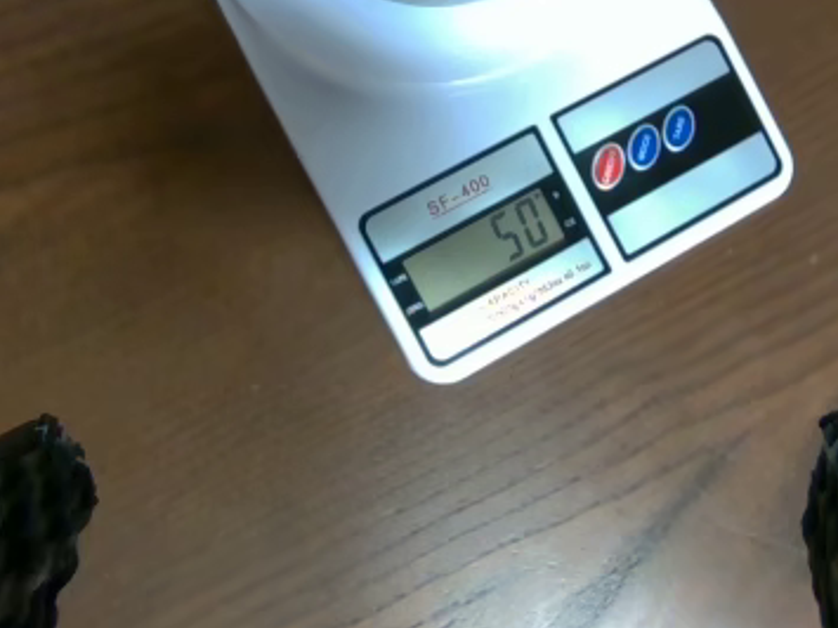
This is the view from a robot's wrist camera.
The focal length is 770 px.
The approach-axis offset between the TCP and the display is 152 mm.
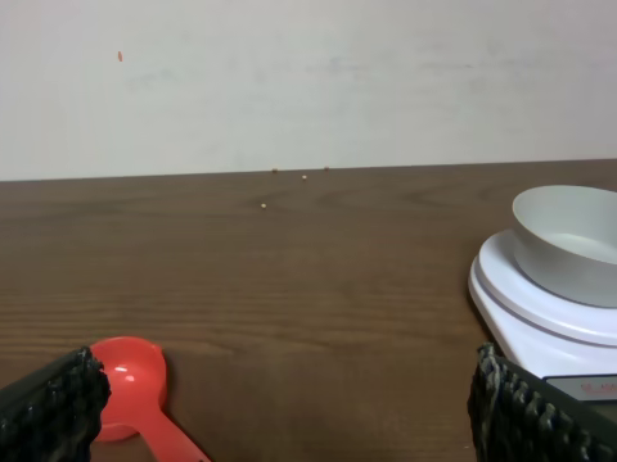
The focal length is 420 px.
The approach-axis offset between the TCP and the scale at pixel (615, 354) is 142 mm.
